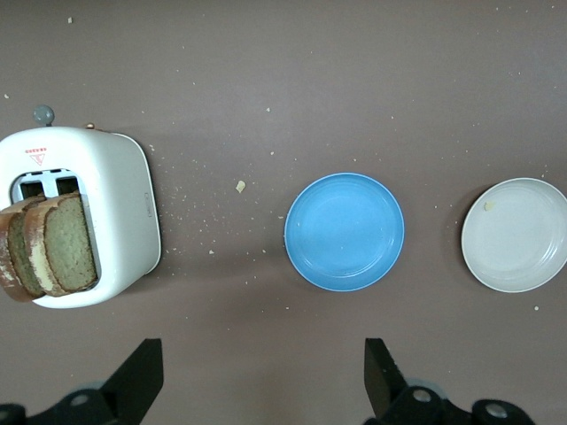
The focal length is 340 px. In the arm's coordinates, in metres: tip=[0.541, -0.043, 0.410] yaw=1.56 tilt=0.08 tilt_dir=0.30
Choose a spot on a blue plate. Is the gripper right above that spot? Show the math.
Blue plate: at (344, 232)
Spot straight below the gripper: (274, 213)
Offset right in the picture: about 0.116 m
Offset up in the picture: about -0.034 m
Picture right, in the arm's axes = (cos(yaw), sin(yaw)) = (cos(1.56), sin(1.56)) = (0.011, 1.000)
Picture up, in the arm's axes = (-sin(yaw), cos(yaw)) = (-1.000, 0.011)
Move = offset right * picture right + offset up * picture up = 0.116 * (0.011, 1.000) + (-0.034) * (-1.000, 0.011) = (0.035, 0.116) m
Target = tip + move = (0.541, -0.043) + (0.035, 0.116) = (0.576, 0.073) m
Length of the move = sqrt(0.035^2 + 0.116^2) = 0.121 m
Lined up (within 0.02 m)? 0.121 >= 0.02, so no
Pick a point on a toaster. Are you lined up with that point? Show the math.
Toaster: at (124, 212)
Spot straight below the gripper: (274, 213)
Offset right in the picture: about -0.191 m
Offset up in the picture: about 0.025 m
Picture right, in the arm's axes = (cos(yaw), sin(yaw)) = (cos(1.56), sin(1.56)) = (0.011, 1.000)
Picture up, in the arm's axes = (-sin(yaw), cos(yaw)) = (-1.000, 0.011)
Move = offset right * picture right + offset up * picture up = -0.191 * (0.011, 1.000) + 0.025 * (-1.000, 0.011) = (-0.027, -0.191) m
Target = tip + move = (0.541, -0.043) + (-0.027, -0.191) = (0.514, -0.234) m
Length of the move = sqrt((-0.027)^2 + (-0.191)^2) = 0.193 m
Lined up (within 0.02 m)? 0.193 >= 0.02, so no
